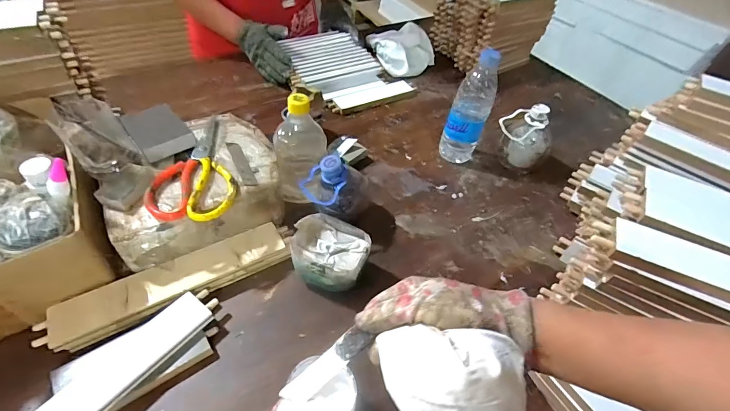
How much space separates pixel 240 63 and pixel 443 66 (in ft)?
1.667

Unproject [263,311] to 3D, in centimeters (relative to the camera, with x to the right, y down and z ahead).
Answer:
(-13.5, 14.2, 49.2)

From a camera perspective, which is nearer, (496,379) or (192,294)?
(496,379)

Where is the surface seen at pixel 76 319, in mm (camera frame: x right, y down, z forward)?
(-339, 134, 434)

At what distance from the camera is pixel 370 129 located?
770 millimetres

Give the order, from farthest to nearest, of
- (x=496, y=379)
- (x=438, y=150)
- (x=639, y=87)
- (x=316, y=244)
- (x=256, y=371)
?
(x=639, y=87) → (x=438, y=150) → (x=316, y=244) → (x=256, y=371) → (x=496, y=379)

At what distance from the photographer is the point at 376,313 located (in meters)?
0.297

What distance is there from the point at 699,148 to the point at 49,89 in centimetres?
94.2

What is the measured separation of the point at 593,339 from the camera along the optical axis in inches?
10.71

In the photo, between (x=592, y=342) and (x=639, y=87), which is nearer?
(x=592, y=342)

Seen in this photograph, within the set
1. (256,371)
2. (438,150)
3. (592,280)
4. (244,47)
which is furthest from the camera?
(244,47)

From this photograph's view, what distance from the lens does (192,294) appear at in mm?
470

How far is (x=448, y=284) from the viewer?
0.304 m

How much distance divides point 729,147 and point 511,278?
330mm

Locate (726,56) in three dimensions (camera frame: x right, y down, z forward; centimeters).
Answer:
(161.8, -66.8, 164.9)

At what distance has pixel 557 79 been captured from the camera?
0.978 m

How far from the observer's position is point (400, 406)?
0.256 m

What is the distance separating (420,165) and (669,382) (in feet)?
1.648

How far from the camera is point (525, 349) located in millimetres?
283

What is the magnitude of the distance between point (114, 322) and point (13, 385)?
4.23 inches

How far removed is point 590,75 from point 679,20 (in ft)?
1.166

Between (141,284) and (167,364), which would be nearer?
(167,364)

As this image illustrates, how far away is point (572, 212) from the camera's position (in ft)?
2.135
